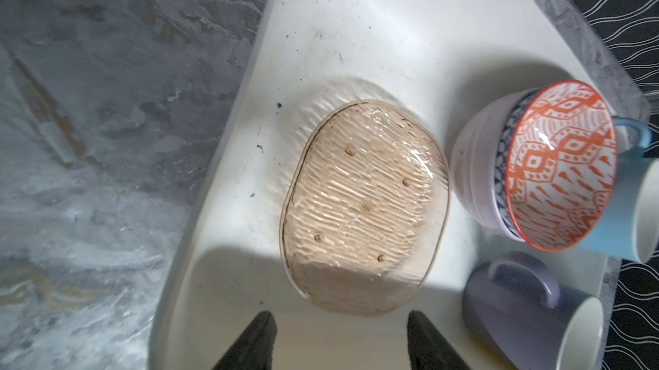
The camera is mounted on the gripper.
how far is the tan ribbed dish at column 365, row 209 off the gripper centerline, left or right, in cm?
2.1 centimetres to the right

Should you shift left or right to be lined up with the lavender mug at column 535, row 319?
right

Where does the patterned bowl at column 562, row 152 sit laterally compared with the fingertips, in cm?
20.1 centimetres to the right

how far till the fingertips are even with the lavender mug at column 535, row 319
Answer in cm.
7.5 centimetres

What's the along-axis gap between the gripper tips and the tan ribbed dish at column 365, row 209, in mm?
111 millimetres

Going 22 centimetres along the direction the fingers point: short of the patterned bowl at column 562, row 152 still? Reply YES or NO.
NO

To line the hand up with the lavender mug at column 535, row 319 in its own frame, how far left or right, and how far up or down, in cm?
16.7 centimetres to the right, then 10.1 centimetres down

